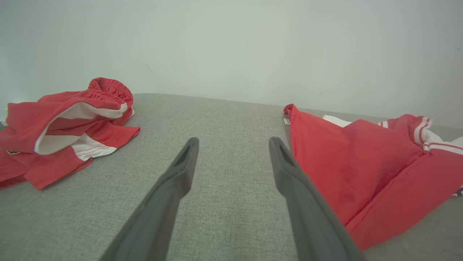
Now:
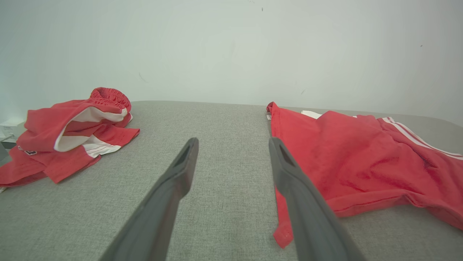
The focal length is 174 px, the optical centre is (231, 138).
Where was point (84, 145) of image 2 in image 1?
[74, 145]
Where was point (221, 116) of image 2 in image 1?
[232, 118]
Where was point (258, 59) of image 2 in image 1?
[276, 54]
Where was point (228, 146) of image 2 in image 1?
[239, 155]
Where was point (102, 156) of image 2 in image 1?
[94, 159]
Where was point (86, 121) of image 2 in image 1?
[76, 118]
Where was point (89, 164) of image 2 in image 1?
[79, 168]
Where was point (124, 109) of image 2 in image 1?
[124, 104]
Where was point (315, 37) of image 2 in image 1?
[342, 32]
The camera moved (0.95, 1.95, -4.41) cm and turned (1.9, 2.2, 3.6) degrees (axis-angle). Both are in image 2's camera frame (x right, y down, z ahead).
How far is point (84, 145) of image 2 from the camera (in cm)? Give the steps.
Same point in image 1: (74, 145)
Lens distortion: too large to triangulate
Depth: about 24.8 cm
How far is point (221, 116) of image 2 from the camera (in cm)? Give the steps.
Same point in image 1: (232, 118)
Lens distortion: small
Corrected for the turn = (232, 118) rotated by (-1.9, -2.2, -3.6) degrees = (224, 124)
Shift in y = 124 - 116 = 8 px, too small to triangulate
Depth: about 38.5 cm
